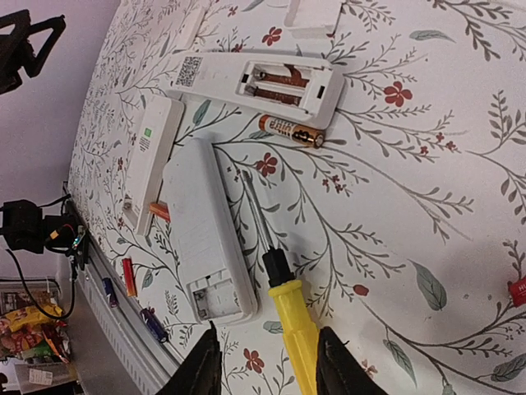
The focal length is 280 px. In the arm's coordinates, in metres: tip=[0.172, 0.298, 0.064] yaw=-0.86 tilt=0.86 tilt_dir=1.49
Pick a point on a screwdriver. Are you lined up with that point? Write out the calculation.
Screwdriver: pixel (300, 331)
Going straight down, the gripper lands at: (337, 305)
Offset right in the image ≈ -0.013 m
Offset up in the image ≈ -0.012 m
Image right, in the arm's axes = (cos(yaw), sin(yaw)) = (cos(-0.86), sin(-0.86)) = (0.652, -0.758)
Image up, in the arm's axes = (-sin(yaw), cos(yaw)) = (0.758, 0.652)
Move = offset right * image right + offset up * image up = -0.013 * (0.652, -0.758) + (-0.012) * (0.758, 0.652) = (-0.018, 0.002) m
New position = tip + move = (0.172, 0.298) + (-0.018, 0.002) = (0.154, 0.300) m
Distance to move = sqrt((-0.018)^2 + 0.002^2) = 0.018 m
Lined up (within 0.02 m)? 0.018 < 0.02, so yes
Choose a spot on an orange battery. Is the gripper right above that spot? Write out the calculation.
Orange battery: pixel (126, 262)
Going straight down, the gripper lands at: (337, 305)
Offset right in the image ≈ -0.244 m
Offset up in the image ≈ 0.007 m
Image right, in the arm's axes = (cos(yaw), sin(yaw)) = (cos(-0.86), sin(-0.86)) = (0.652, -0.758)
Image up, in the arm's axes = (-sin(yaw), cos(yaw)) = (0.758, 0.652)
Move = offset right * image right + offset up * image up = -0.244 * (0.652, -0.758) + 0.007 * (0.758, 0.652) = (-0.154, 0.190) m
New position = tip + move = (0.172, 0.298) + (-0.154, 0.190) = (0.018, 0.488) m
Distance to move = sqrt((-0.154)^2 + 0.190^2) = 0.245 m
Lined up (within 0.02 m)? 0.245 >= 0.02, so no
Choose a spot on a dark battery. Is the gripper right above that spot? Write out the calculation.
Dark battery: pixel (152, 322)
Going straight down, the gripper lands at: (337, 305)
Offset right in the image ≈ -0.188 m
Offset up in the image ≈ -0.049 m
Image right, in the arm's axes = (cos(yaw), sin(yaw)) = (cos(-0.86), sin(-0.86)) = (0.652, -0.758)
Image up, in the arm's axes = (-sin(yaw), cos(yaw)) = (0.758, 0.652)
Move = offset right * image right + offset up * image up = -0.188 * (0.652, -0.758) + (-0.049) * (0.758, 0.652) = (-0.160, 0.111) m
New position = tip + move = (0.172, 0.298) + (-0.160, 0.111) = (0.012, 0.409) m
Distance to move = sqrt((-0.160)^2 + 0.111^2) = 0.195 m
Lined up (within 0.02 m)? 0.195 >= 0.02, so no
